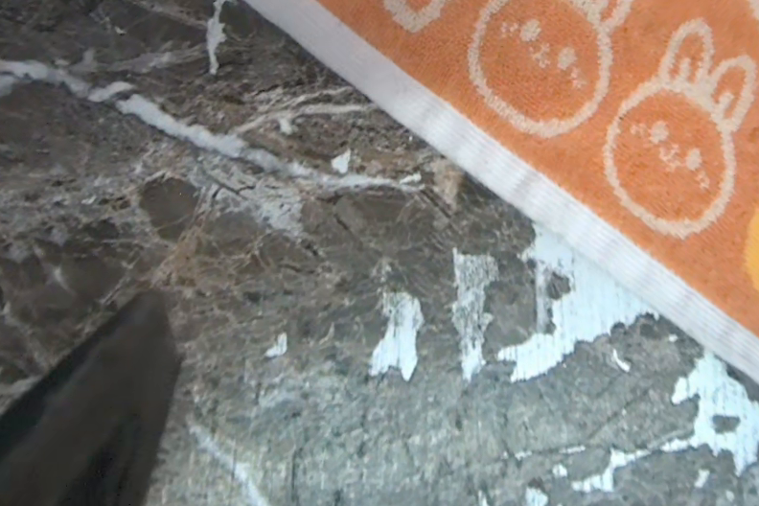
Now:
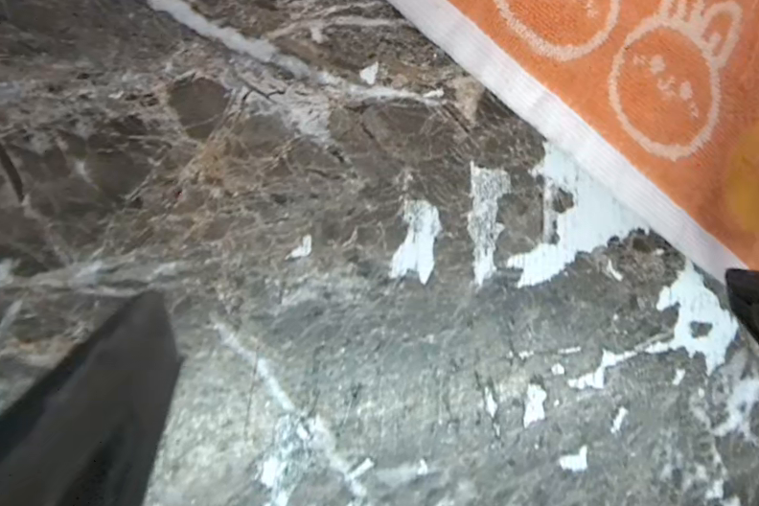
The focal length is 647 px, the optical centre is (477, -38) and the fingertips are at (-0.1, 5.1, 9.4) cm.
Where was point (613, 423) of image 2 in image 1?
out of view
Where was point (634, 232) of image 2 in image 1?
[641, 317]
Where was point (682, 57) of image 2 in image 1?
[688, 122]
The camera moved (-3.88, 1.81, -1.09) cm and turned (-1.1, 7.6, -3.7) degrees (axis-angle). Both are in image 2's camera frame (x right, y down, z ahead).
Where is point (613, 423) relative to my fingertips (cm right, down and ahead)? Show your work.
Match in image 1: out of view, so can't triangulate
Depth ~ 22.5 cm
Right of the camera ~ 4.8 cm
Down from the camera ~ 15.0 cm
Offset = (right, down, depth) - fingertips = (4.8, 15.0, 22.5) - (-0.1, 5.1, 9.4) = (4.9, 9.9, 13.1) cm
Would closing now pinch that exact spot? no
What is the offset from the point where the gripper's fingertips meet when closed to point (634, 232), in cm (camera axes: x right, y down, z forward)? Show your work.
Match in image 1: (641, 317)
Lens distortion: small
Without the rotation = (641, 317) rotated by (1.1, -7.6, 3.7) degrees = (529, 300)
Disparity in x = 529 - 634 = -105 px
Pixels from centre = 529 - 477 = 52 px
Depth = (focal length * move right - pixels from centre * move ahead) / disparity = (647 * (-3.88) - 52 * (-1.09)) / (-105) = (-2510.36 - (-56.68)) / (-105) = -2453.68 / (-105) = 23.4 cm
Right of the camera ~ 5.7 cm
Down from the camera ~ 9.1 cm
Offset = (right, down, depth) - fingertips = (5.7, 9.1, 23.4) - (-0.1, 5.1, 9.4) = (5.8, 4.0, 14.0) cm
Would closing now pinch that exact spot? no
